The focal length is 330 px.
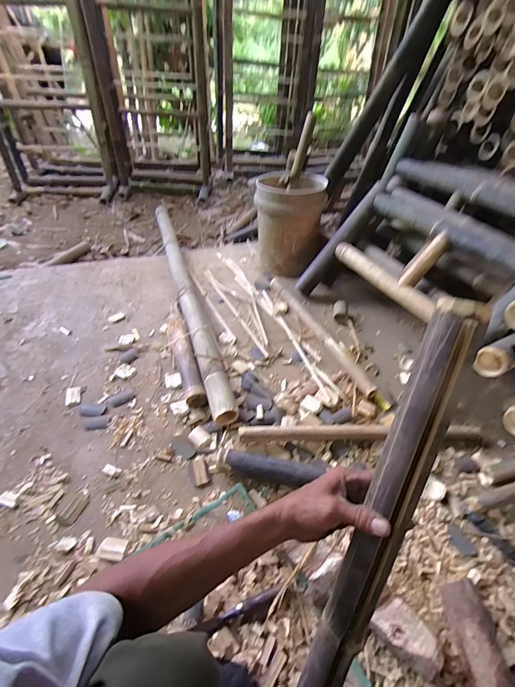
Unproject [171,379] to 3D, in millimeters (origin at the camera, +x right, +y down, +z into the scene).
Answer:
(-262, 109, 1006)

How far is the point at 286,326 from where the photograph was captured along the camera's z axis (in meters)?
1.189

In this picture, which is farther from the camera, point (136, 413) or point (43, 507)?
point (136, 413)

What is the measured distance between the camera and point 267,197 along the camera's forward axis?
1.302m

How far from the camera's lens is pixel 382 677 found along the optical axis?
544 mm

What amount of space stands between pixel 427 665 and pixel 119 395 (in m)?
0.874

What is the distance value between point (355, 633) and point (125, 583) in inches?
11.58

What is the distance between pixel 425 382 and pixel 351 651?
363 millimetres

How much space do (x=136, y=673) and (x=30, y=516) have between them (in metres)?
0.629

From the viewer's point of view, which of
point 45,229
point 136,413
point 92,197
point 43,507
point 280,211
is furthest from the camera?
point 92,197

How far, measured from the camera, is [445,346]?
0.342m

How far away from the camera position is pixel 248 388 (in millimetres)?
988

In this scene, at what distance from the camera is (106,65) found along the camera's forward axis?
6.688ft

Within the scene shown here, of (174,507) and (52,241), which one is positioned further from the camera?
(52,241)

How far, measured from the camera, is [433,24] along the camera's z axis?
4.009 feet

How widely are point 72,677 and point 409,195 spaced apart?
141.9 cm

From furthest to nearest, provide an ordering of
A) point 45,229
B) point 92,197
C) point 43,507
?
point 92,197
point 45,229
point 43,507

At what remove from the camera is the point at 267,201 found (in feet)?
4.288

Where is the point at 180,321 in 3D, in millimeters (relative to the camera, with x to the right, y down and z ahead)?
(-262, -76, 1121)

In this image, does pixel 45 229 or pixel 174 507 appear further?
pixel 45 229

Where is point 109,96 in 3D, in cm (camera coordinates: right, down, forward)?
(-94.5, -157.0, 209.7)

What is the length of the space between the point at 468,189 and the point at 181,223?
5.716 ft

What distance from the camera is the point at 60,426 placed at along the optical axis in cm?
86.4
